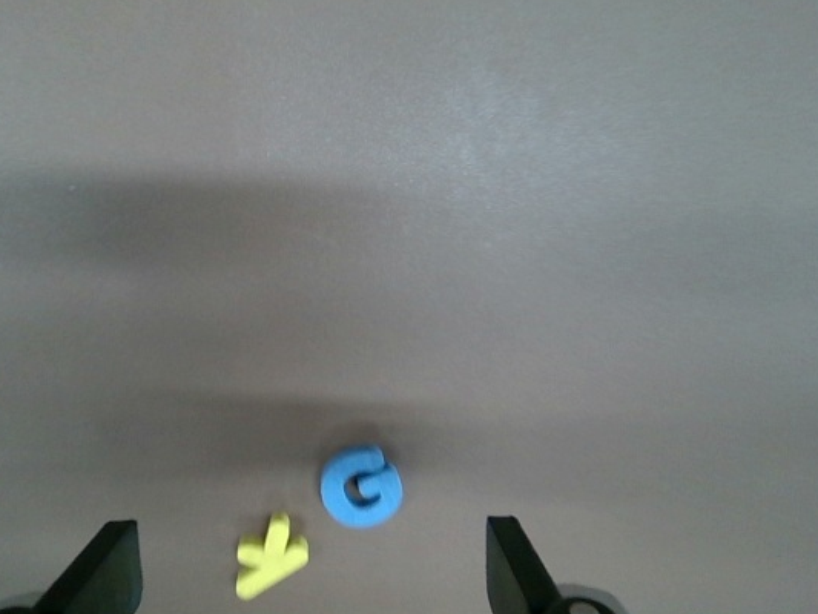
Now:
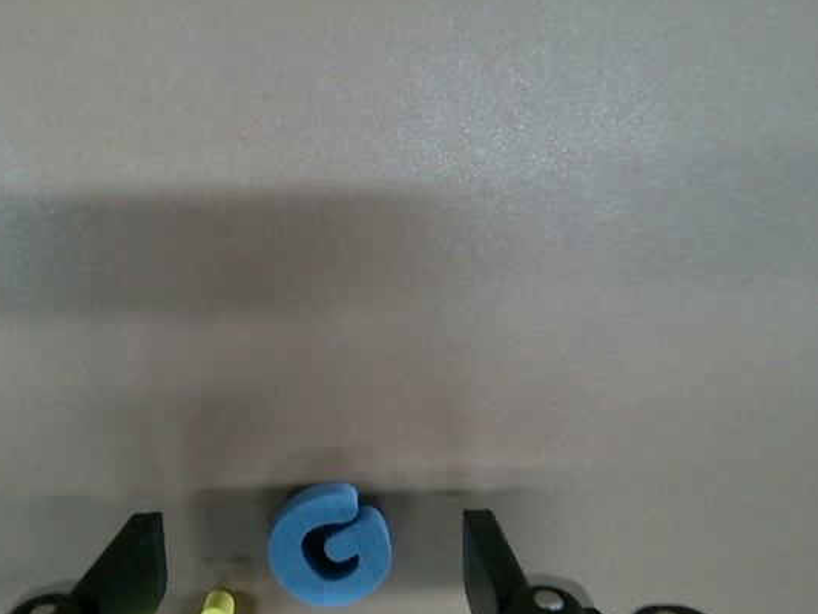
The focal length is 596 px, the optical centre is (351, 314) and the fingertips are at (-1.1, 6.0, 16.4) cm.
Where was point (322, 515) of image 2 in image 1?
[359, 466]
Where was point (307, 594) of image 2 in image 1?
[345, 518]
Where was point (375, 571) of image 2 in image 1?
[391, 505]
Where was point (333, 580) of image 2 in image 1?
[363, 510]
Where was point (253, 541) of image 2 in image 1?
[304, 477]
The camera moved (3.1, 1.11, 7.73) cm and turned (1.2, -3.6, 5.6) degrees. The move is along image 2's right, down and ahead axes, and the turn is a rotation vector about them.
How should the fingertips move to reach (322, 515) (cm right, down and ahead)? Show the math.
In image 1: (359, 466)
Lens distortion: small
With the camera's turn undone = (359, 466) rotated by (-1.2, 3.6, -5.6) degrees = (412, 477)
Parallax in x = 412 - 322 = 90 px
Pixels from centre = 412 - 351 = 61 px
Depth = (focal length * move right - pixels from centre * move ahead) / parallax = (596 * 3.1 - 61 * 7.73) / 90 = (1847.6 - 471.53) / 90 = 1376.07 / 90 = 15.3 cm
Right of the camera = (x - centre x) * depth / focal length = (322 - 351) * 15.3 / 596 = -0.7 cm
Down from the camera = (y - centre y) * depth / focal length = (515 - 314) * 15.3 / 596 = 5.2 cm
From the fingertips = (right, down, depth) - fingertips = (-0.7, 5.2, 15.3) - (-1.1, 6.0, 16.4) = (0.4, -0.8, -1.1) cm
Between the fingers? yes
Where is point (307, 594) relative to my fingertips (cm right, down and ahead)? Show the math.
In image 1: (345, 518)
Lens distortion: small
With the camera's turn undone = (345, 518) rotated by (-1.2, 3.6, -5.6) degrees = (403, 530)
Parallax in x = 403 - 307 = 96 px
Pixels from centre = 403 - 351 = 52 px
Depth = (focal length * move right - pixels from centre * move ahead) / parallax = (596 * 3.1 - 52 * 7.73) / 96 = (1847.6 - 401.96) / 96 = 1445.64 / 96 = 15.1 cm
Right of the camera = (x - centre x) * depth / focal length = (307 - 351) * 15.1 / 596 = -1.1 cm
Down from the camera = (y - centre y) * depth / focal length = (594 - 314) * 15.1 / 596 = 7.1 cm
From the fingertips = (right, down, depth) - fingertips = (-1.1, 7.1, 15.1) - (-1.1, 6.0, 16.4) = (0.0, 1.1, -1.3) cm
Between the fingers? maybe
